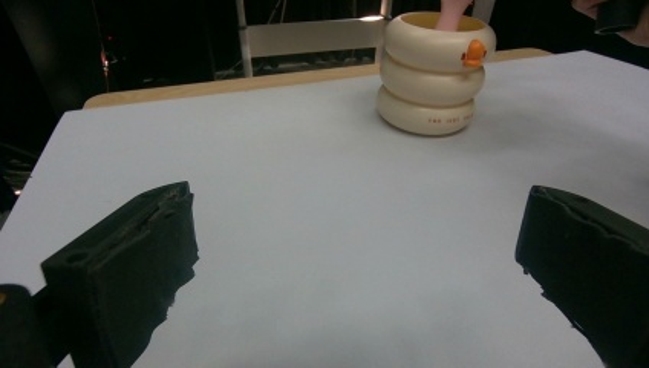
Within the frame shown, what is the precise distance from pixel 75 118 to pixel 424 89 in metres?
0.36

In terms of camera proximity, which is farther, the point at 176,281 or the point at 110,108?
the point at 110,108

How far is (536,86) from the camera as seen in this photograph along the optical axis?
1.473 feet

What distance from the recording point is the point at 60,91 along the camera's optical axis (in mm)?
1092

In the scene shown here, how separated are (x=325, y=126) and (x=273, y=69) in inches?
71.18

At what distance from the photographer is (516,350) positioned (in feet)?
0.56

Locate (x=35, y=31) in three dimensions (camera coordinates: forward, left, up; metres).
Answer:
(0.968, 0.846, 0.448)

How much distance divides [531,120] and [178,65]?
174.7 centimetres

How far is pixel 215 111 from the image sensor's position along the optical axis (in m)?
0.37

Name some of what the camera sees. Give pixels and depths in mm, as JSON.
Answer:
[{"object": "cream holder", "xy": [437, 75], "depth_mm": 298}]

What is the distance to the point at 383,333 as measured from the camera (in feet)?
0.58

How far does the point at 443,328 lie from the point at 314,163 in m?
0.17

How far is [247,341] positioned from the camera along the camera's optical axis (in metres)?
0.17

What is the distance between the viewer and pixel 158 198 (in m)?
0.08

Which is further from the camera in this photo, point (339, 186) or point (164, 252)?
point (339, 186)

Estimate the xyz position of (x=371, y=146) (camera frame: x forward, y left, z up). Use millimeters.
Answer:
(321, -45, 36)

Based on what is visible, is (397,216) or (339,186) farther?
(339,186)

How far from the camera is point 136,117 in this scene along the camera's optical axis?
358 mm
